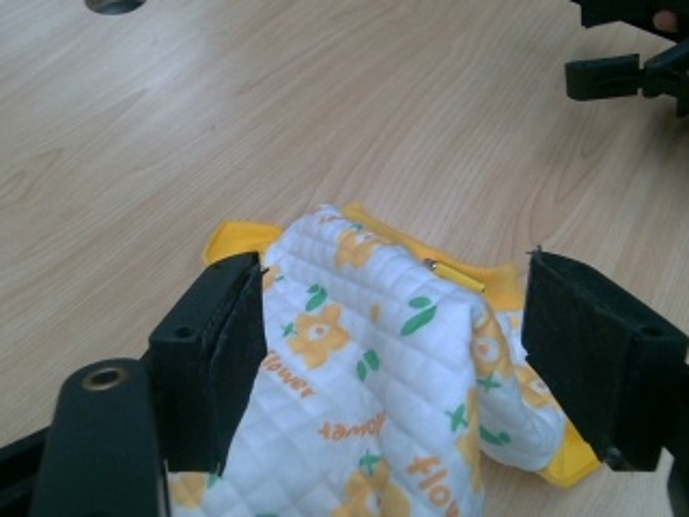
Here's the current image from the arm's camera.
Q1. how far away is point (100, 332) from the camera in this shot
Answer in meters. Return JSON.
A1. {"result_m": 0.235}

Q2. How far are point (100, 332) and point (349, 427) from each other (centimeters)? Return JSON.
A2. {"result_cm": 13.9}

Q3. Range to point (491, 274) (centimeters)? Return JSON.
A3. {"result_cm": 25.2}

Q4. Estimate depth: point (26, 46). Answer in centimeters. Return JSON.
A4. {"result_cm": 34.1}

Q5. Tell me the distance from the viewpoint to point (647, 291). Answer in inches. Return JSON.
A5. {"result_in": 10.3}

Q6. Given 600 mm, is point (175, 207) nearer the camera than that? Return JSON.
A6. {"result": true}

